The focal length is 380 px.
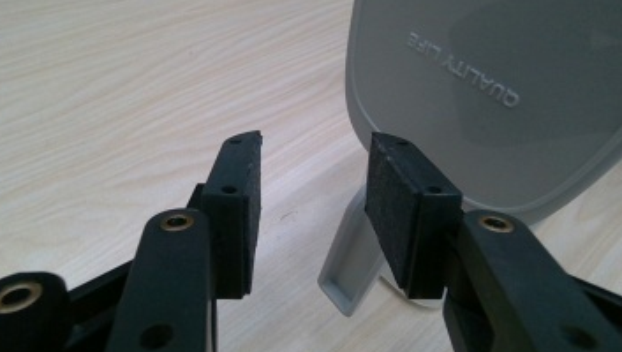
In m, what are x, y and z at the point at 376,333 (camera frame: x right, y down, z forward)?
(0.032, 0.078, 0.193)

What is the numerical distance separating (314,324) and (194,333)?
0.152m

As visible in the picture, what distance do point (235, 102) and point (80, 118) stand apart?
0.110 metres

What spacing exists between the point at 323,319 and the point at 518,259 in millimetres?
142

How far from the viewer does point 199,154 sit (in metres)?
0.251

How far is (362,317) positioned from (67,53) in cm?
30.8

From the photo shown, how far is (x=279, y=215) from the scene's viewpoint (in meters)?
0.229

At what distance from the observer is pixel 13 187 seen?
0.216m

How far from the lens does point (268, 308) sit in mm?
193

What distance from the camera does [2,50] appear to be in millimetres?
296

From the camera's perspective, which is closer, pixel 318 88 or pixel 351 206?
pixel 351 206

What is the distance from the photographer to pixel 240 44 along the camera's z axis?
0.342 meters

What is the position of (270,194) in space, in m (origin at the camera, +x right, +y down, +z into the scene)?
(-0.025, 0.011, 0.238)

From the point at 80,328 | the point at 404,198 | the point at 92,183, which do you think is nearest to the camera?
the point at 80,328

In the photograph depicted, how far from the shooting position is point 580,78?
0.104m

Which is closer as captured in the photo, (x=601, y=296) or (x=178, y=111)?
(x=601, y=296)

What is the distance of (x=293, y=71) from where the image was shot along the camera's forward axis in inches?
12.78

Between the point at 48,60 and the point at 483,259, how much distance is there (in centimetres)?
35.0

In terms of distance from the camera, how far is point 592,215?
263 mm

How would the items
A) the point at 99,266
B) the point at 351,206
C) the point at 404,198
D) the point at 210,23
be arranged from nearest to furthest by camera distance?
the point at 404,198, the point at 351,206, the point at 99,266, the point at 210,23

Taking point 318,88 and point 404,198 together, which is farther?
point 318,88

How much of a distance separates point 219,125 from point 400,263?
0.209 meters

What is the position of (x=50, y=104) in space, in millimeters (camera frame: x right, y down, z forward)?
(-189, -52, 263)
